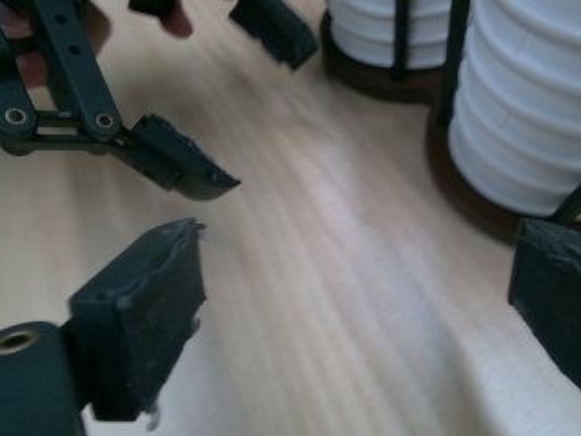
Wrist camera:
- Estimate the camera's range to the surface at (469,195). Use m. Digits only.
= 0.154
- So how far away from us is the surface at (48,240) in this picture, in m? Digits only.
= 0.210
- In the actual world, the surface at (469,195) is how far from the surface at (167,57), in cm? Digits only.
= 21.3
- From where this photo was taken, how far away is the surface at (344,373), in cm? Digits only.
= 14.3
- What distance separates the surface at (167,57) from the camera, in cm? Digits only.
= 26.6
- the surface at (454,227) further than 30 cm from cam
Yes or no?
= no
